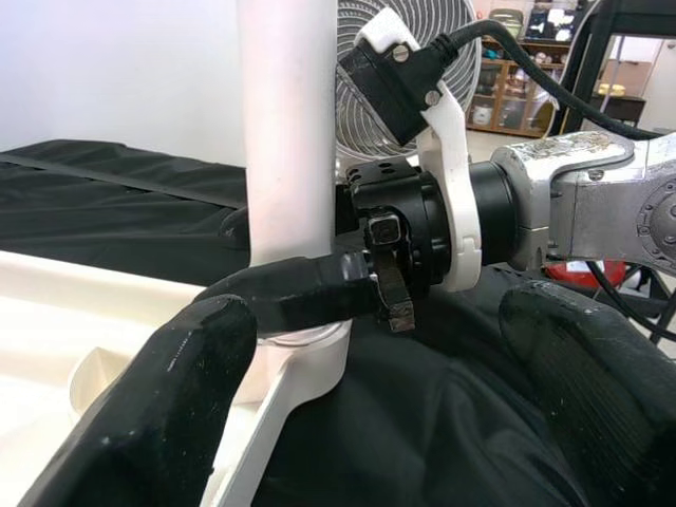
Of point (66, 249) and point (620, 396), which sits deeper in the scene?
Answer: Point (66, 249).
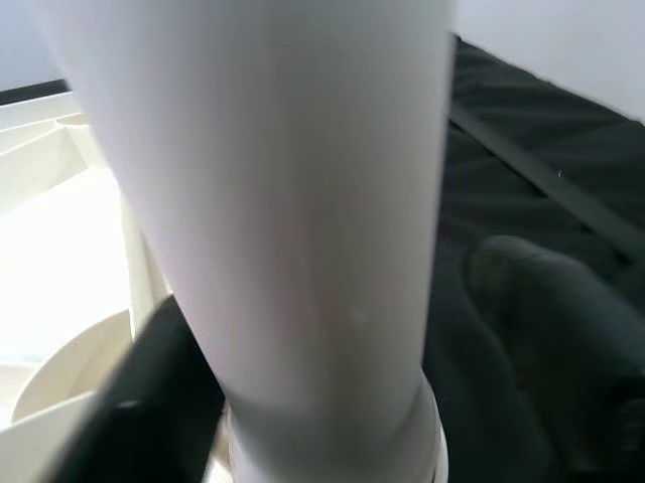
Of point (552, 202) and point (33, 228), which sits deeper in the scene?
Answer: Point (552, 202).
